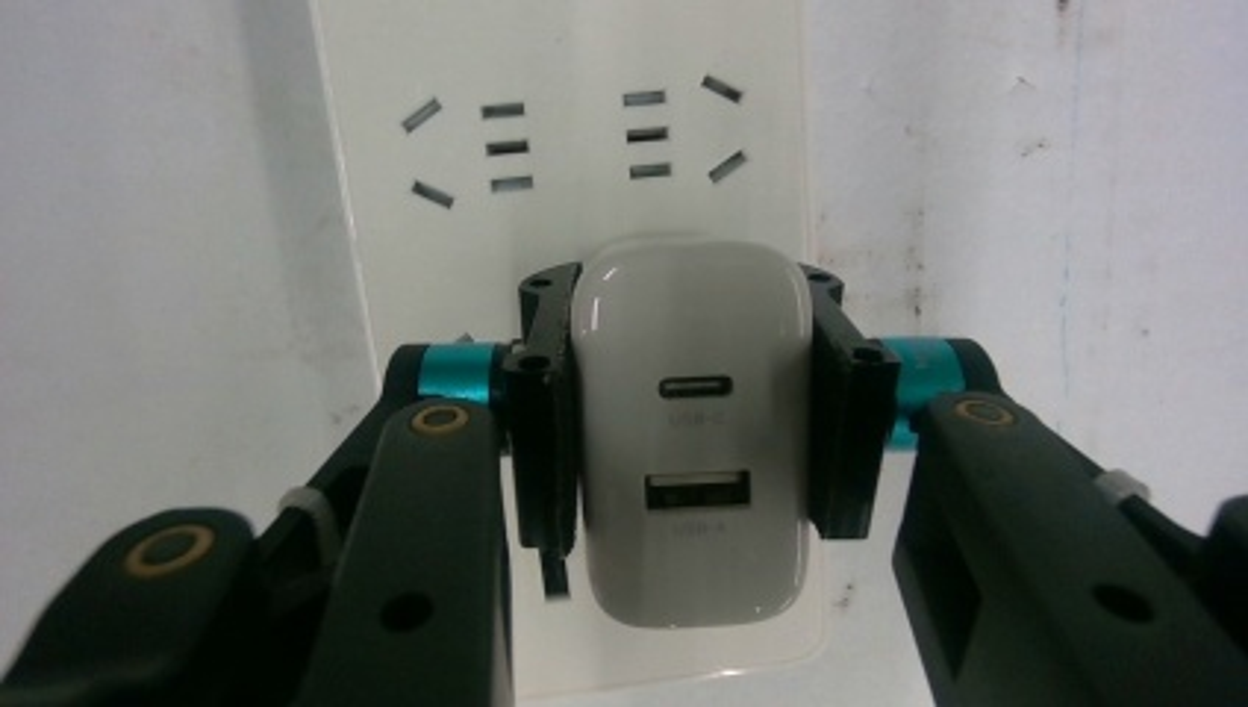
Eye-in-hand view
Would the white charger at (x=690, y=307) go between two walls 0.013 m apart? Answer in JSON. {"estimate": false}
